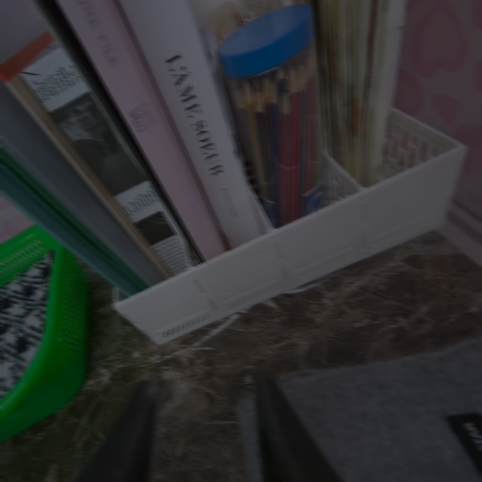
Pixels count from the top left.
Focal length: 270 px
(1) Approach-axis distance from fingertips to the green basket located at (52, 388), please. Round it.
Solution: 5 inches
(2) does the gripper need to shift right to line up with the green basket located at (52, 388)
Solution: No
